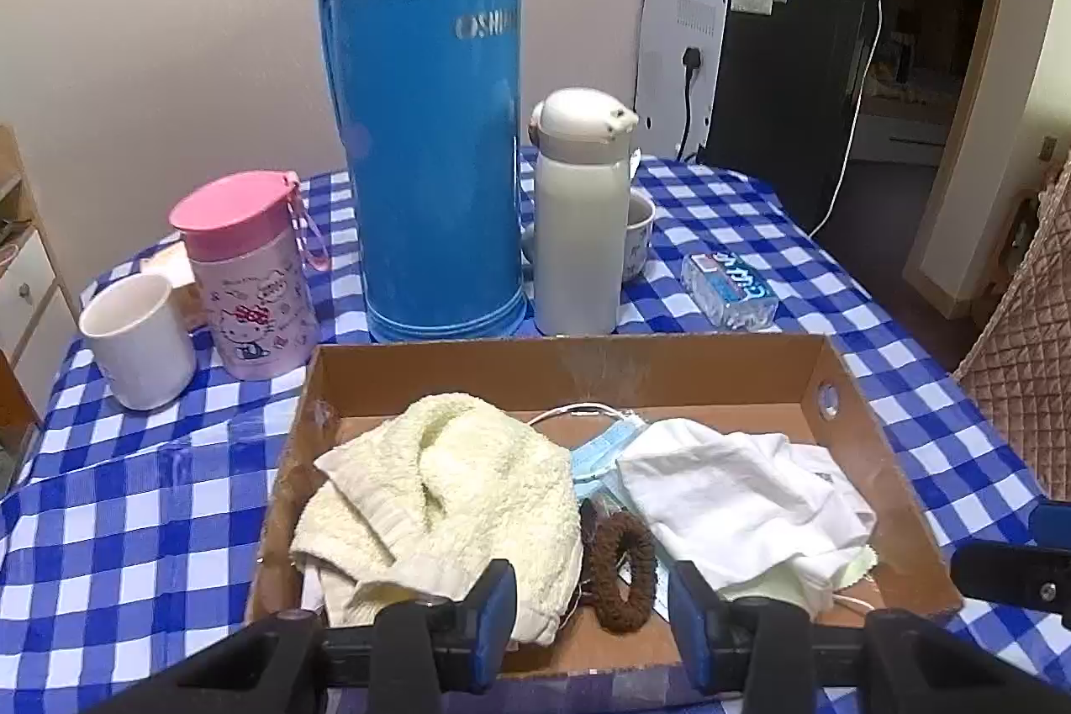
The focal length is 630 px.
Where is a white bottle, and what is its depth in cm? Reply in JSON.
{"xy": [582, 224], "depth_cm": 41.8}
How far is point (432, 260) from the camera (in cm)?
41.7
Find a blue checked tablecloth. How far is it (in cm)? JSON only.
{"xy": [149, 494], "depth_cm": 34.4}
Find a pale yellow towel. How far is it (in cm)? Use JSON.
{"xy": [460, 494], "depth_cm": 29.4}
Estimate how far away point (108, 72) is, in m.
0.711
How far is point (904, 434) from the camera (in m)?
0.440
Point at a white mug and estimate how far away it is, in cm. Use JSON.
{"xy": [136, 342], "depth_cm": 35.8}
